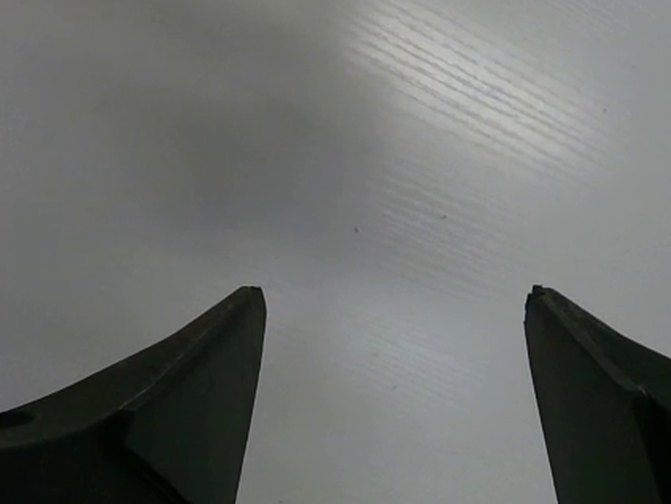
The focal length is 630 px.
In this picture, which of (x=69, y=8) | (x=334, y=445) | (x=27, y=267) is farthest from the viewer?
(x=334, y=445)

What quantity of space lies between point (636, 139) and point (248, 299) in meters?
0.220

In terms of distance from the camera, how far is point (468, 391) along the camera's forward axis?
0.322m

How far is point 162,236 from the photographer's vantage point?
290 mm

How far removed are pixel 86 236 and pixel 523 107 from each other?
204 mm

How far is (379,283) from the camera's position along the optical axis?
0.300 metres

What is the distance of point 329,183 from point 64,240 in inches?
4.71

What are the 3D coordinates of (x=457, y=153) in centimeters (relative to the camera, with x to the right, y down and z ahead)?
(5.6, -4.5, 27.9)

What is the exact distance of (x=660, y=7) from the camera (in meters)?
0.258

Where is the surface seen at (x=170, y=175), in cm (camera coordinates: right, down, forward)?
(-7.1, -3.4, 28.1)

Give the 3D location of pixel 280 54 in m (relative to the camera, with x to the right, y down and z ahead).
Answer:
(-0.023, -0.084, 0.264)

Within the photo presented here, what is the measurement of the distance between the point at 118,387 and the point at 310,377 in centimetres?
22.9

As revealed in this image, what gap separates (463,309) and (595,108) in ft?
0.374

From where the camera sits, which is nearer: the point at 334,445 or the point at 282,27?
the point at 282,27

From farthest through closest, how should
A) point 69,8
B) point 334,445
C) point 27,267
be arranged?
point 334,445
point 27,267
point 69,8

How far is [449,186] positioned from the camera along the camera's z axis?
0.932 feet

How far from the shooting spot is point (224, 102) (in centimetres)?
27.0

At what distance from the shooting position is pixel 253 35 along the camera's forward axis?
0.261 metres

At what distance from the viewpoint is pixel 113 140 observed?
0.276 metres

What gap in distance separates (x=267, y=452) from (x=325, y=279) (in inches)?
3.89

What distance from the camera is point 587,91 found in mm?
270

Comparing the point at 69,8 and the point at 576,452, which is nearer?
the point at 576,452
